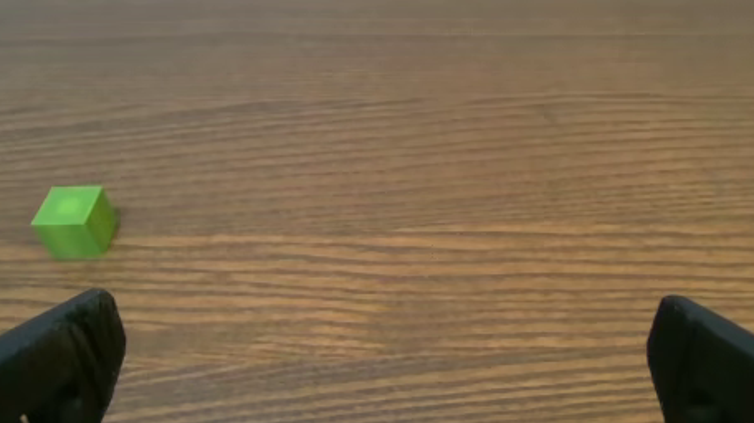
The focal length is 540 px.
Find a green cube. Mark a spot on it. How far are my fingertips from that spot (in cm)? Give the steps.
Where the fingertips would meet: at (384, 324), depth ~ 9.9 cm
Green cube: at (75, 223), depth ~ 26.6 cm
Ahead = object depth - fingertip depth = 26.6 - 9.9 = 16.7 cm
Right of the fingertips ~ -15.2 cm
Down from the fingertips ~ 0.2 cm
Straight-line distance = sqrt(ahead**2 + right**2 + down**2) = sqrt(16.7**2 + (-15.2)**2 + 0.2**2) = 22.6 cm
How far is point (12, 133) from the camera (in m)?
0.355
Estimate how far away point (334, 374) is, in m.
0.231
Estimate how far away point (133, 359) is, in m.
0.235
